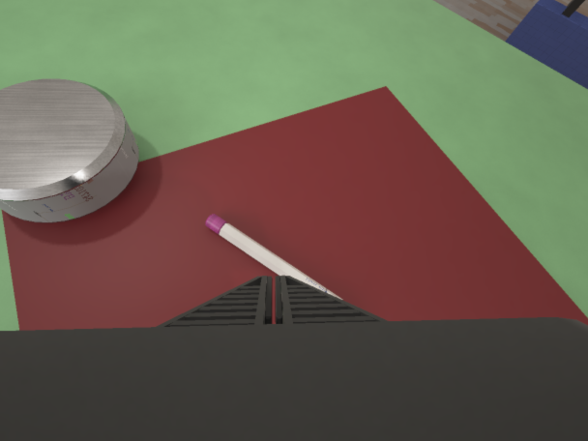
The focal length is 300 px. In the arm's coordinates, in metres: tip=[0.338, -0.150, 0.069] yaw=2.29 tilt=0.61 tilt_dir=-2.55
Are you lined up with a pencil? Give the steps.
Pencil: at (259, 251)
Spot straight below the gripper: (263, 320)
Error right in the image ≈ -0.003 m
Error up in the image ≈ 0.036 m
Image right, in the arm's axes = (cos(yaw), sin(yaw)) = (cos(2.29), sin(2.29)) = (-0.659, 0.752)
Image up, in the arm's axes = (-sin(yaw), cos(yaw)) = (-0.752, -0.659)
Move = error right × image right + error up × image up = -0.003 × (-0.659, 0.752) + 0.036 × (-0.752, -0.659) = (-0.025, -0.026) m
Goal = tip + move = (0.338, -0.150) + (-0.025, -0.026) = (0.313, -0.176) m
Length of the move = √((-0.025)² + (-0.026)²) = 0.036 m
Lined up (within 0.02 m)? 0.036 ≥ 0.02, so no
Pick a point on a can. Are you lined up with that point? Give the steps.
Can: at (45, 150)
Spot straight below the gripper: (263, 320)
Error right in the image ≈ -0.117 m
Error up in the image ≈ 0.081 m
Image right, in the arm's axes = (cos(yaw), sin(yaw)) = (cos(2.29), sin(2.29)) = (-0.659, 0.752)
Image up, in the arm's axes = (-sin(yaw), cos(yaw)) = (-0.752, -0.659)
Move = error right × image right + error up × image up = -0.117 × (-0.659, 0.752) + 0.081 × (-0.752, -0.659) = (0.016, -0.141) m
Goal = tip + move = (0.338, -0.150) + (0.016, -0.141) = (0.354, -0.291) m
Length of the move = √(0.016² + (-0.141)²) = 0.142 m
Lined up (within 0.02 m)? 0.142 ≥ 0.02, so no
